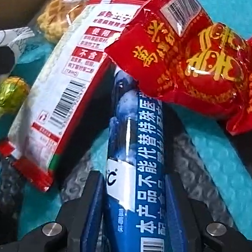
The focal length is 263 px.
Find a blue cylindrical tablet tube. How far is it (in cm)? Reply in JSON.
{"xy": [136, 159], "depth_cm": 10.6}
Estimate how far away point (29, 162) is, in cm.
15.0
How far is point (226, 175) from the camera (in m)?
0.128
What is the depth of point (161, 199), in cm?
10.1
